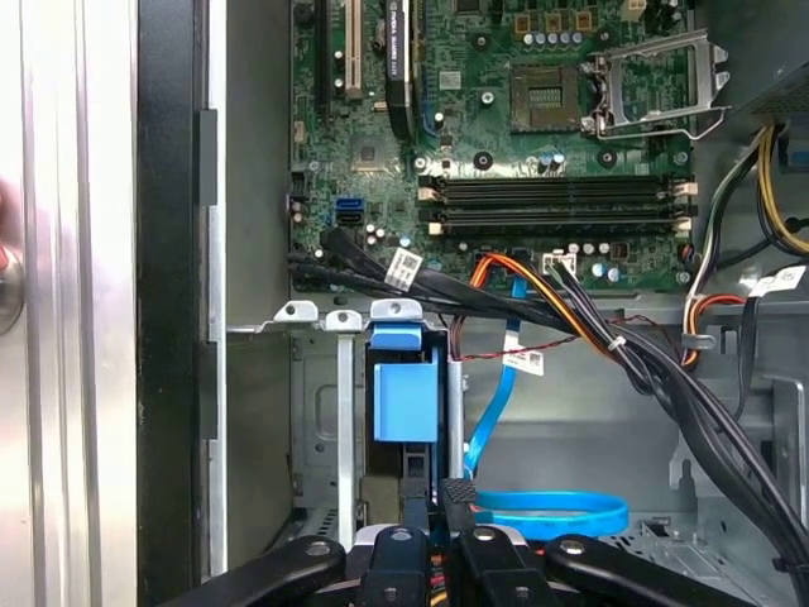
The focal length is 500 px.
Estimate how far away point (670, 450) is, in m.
0.316
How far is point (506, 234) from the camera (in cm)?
29.9
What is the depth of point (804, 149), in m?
0.306
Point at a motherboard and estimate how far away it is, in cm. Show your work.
Pixel: (448, 142)
Endpoints: (292, 145), (689, 145)
Size in pixels = 689 - 292 = 397 px
True size: about 24.4 cm
Distance = focal length * true size / size in pixels = 500 * 24.4 / 397 = 30.7 cm
